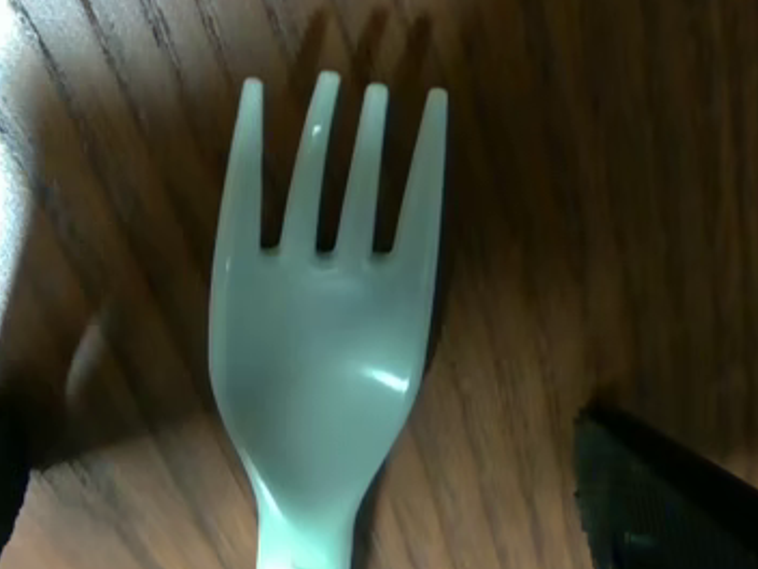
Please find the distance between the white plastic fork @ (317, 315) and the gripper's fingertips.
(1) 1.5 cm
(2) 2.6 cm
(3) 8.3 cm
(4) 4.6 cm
(2)
